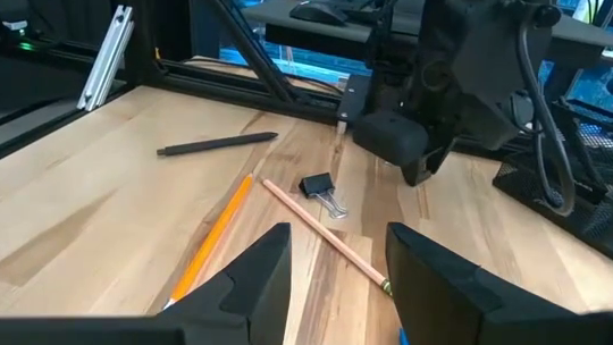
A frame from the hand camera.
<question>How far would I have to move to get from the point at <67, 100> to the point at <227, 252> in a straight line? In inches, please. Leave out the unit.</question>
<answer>13.5</answer>
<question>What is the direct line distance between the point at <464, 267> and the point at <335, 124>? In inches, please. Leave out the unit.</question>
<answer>17.5</answer>
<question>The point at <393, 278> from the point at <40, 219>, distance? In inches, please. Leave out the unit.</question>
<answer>12.0</answer>
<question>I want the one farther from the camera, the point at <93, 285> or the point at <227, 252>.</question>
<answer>point at <227, 252></answer>
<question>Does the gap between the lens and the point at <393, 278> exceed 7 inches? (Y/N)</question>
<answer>N</answer>
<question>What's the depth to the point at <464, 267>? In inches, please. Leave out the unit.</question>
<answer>2.9</answer>
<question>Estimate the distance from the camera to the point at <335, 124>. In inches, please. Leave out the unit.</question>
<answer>20.1</answer>
